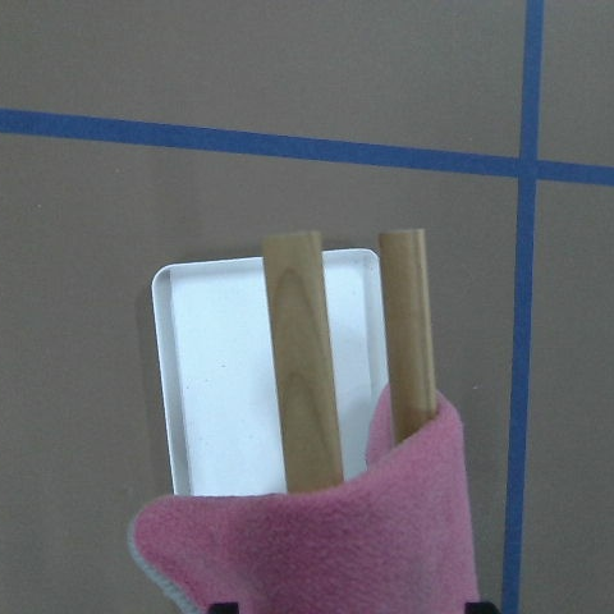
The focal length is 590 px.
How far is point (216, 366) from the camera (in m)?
0.269
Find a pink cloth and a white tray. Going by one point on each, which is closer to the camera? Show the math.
Pink cloth: pixel (380, 543), depth ≈ 13.8 cm
White tray: pixel (210, 303), depth ≈ 26.7 cm
Depths: 13.8 < 26.7
Closer to the camera: pink cloth
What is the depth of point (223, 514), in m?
0.147
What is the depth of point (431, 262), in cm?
29.3
